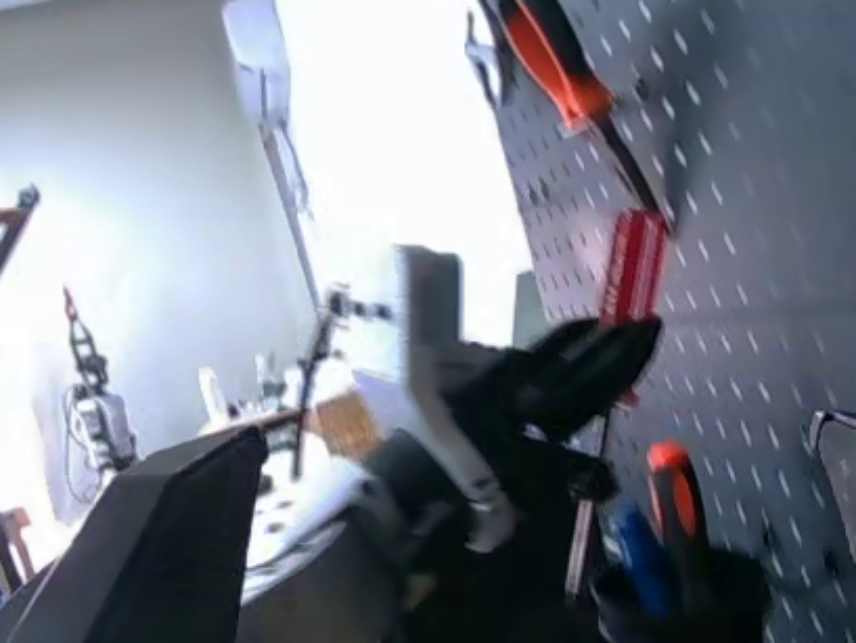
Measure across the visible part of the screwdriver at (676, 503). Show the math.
Physical size ≈ 8.3 cm
Edges: (666, 440), (693, 605)
Apparent size = √((693 − 666)² + (605 − 440)²) = 167 px
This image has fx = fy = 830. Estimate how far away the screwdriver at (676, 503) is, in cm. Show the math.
Depth = focal length × physical size ÷ apparent size = 830 × 8.3 ÷ 167 = 41.3 cm
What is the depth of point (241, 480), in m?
0.096
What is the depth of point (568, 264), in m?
0.587
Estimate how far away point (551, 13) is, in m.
0.433
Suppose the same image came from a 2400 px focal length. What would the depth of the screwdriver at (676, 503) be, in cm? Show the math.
Depth = focal length × physical size ÷ apparent size = 2400 × 8.3 ÷ 167 = 119.3 cm
